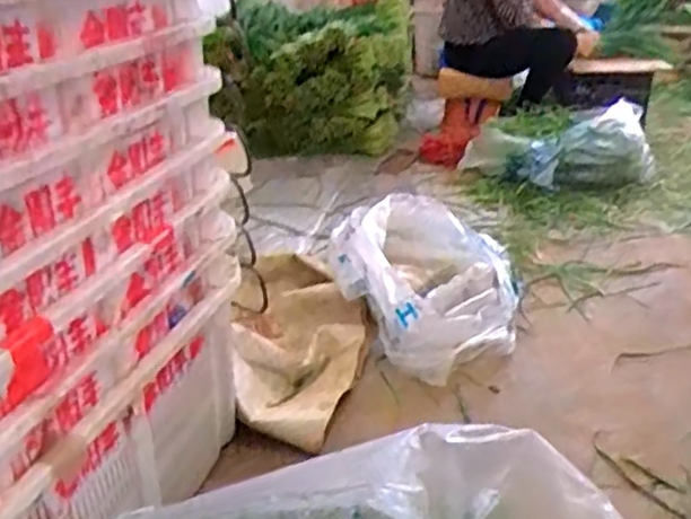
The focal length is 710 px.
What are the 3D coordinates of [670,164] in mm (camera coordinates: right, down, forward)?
(1160, -341, 2543)

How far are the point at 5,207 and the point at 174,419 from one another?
0.468 metres

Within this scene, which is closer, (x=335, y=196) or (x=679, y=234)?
(x=679, y=234)

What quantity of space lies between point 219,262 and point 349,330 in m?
0.527

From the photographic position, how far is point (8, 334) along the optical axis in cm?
72.2

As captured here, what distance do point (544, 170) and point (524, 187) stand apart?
84 millimetres

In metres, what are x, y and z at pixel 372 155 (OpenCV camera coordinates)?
(0.096, -0.376, 2.565)

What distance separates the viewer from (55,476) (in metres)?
0.801

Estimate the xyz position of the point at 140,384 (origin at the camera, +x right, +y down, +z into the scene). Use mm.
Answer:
(-268, 163, 930)

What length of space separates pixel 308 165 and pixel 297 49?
55.1cm

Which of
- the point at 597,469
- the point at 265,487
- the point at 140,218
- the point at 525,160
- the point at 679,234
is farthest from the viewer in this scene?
the point at 525,160

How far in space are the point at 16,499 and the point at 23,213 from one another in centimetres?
30.5

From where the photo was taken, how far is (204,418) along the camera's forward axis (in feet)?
3.752

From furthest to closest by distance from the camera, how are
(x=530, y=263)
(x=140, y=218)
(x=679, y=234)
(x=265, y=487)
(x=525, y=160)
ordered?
(x=525, y=160) → (x=679, y=234) → (x=530, y=263) → (x=140, y=218) → (x=265, y=487)

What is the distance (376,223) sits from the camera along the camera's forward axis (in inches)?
73.88

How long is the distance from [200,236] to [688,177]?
197.7 cm

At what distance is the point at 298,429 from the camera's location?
51.75 inches

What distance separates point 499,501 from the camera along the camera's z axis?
2.572ft

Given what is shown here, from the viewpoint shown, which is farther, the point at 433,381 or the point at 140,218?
the point at 433,381

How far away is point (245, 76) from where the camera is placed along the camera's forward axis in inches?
107.20

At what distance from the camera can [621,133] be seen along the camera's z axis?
2.351 metres

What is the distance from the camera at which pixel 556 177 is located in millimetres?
2305

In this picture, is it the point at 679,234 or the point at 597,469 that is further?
the point at 679,234
